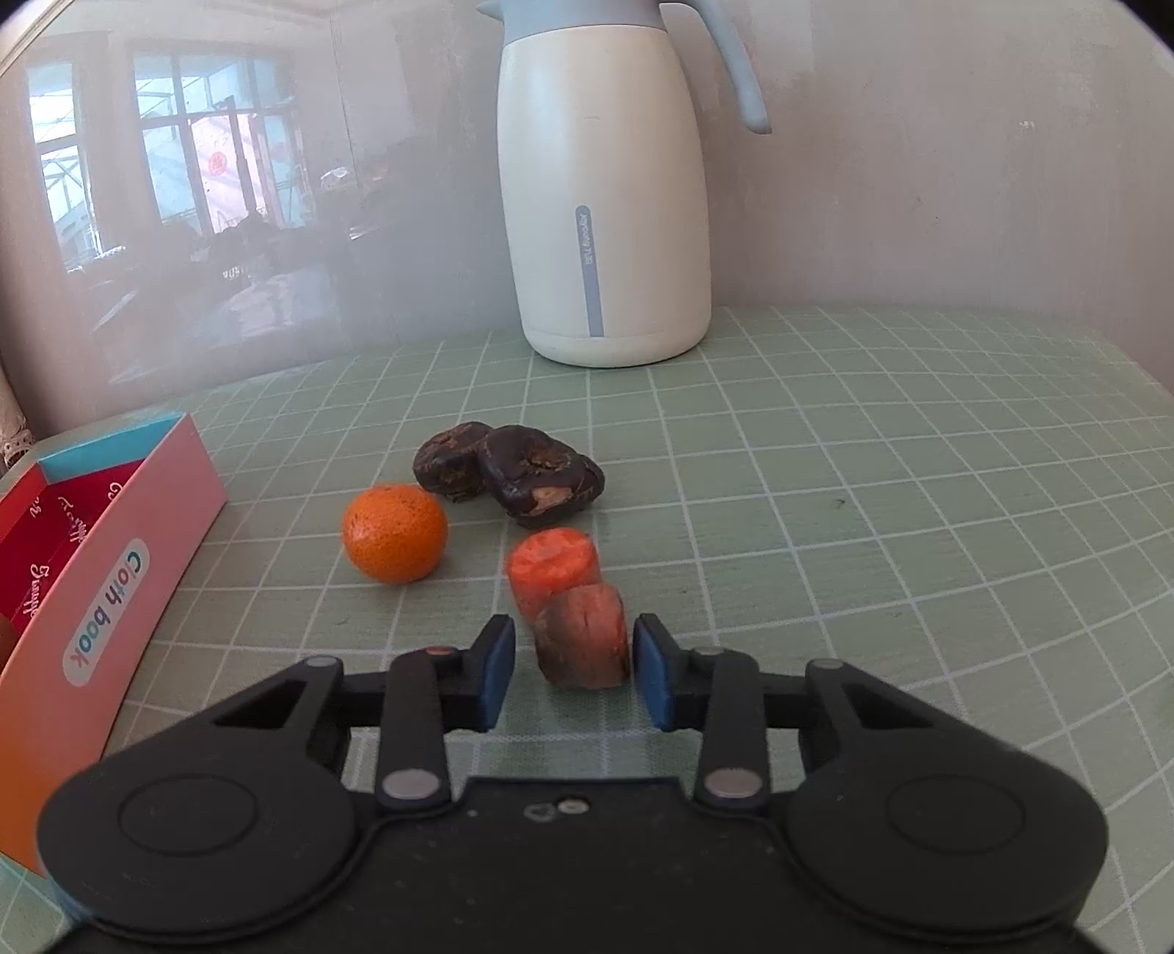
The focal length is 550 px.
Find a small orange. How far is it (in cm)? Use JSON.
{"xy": [395, 541], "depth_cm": 18.0}
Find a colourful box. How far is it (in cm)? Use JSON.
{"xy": [125, 558], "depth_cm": 17.2}
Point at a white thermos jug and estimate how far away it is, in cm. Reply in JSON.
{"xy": [604, 189], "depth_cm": 26.0}
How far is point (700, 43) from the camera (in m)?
0.290
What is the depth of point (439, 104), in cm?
32.8
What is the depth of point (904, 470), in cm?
21.6
